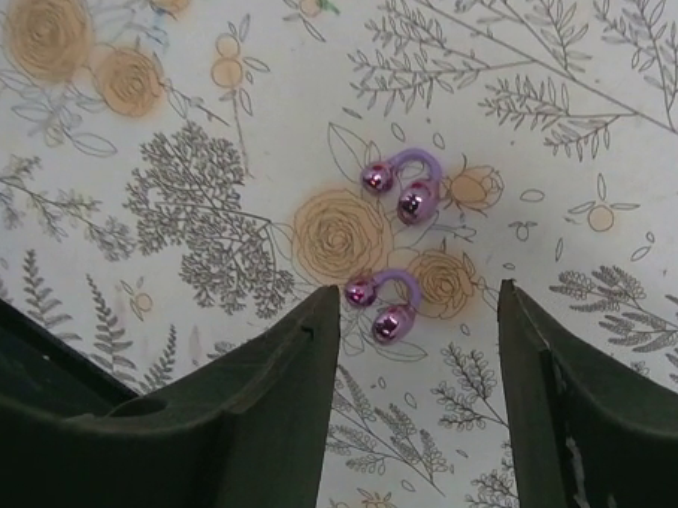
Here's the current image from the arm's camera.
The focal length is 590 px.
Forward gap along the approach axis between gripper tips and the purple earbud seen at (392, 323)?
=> 2.8 centimeters ahead.
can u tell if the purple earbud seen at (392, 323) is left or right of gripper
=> Should be left.
